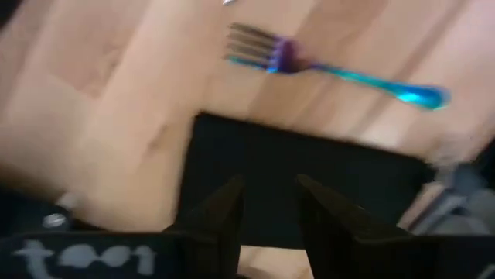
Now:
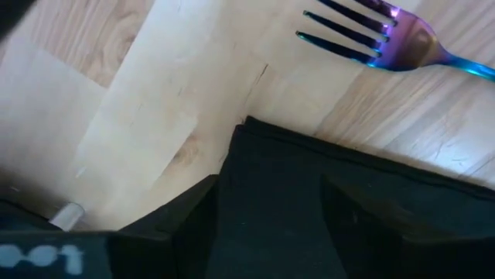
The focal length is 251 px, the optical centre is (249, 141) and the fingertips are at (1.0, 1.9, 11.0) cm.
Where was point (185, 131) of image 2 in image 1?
[156, 124]
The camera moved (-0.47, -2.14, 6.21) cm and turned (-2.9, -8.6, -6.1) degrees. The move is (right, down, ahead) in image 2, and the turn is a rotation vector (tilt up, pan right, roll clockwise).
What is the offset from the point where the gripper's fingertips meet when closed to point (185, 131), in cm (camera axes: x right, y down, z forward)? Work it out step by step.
Match in image 1: (156, 124)
Lens distortion: small
Corrected for the turn = (156, 124) rotated by (2.9, 8.6, 6.1) degrees = (199, 105)
Disparity in y = 105 - 131 = -26 px
Pixels from centre = 105 - 141 = -36 px
Depth = (focal length * move down - pixels from centre * move ahead) / disparity = (251 * (-2.14) - (-36) * 6.21) / (-26) = (-537.14 - (-223.56)) / (-26) = -313.58 / (-26) = 12.1 cm
Right of the camera = (x - centre x) * depth / focal length = (185 - 249) * 12.1 / 251 = -3.1 cm
Down from the camera = (y - centre y) * depth / focal length = (131 - 141) * 12.1 / 251 = -0.5 cm
From the fingertips = (right, down, depth) - fingertips = (-3.1, -0.5, 12.1) - (1.0, 1.9, 11.0) = (-4.1, -2.4, 1.1) cm
Between the fingers? no
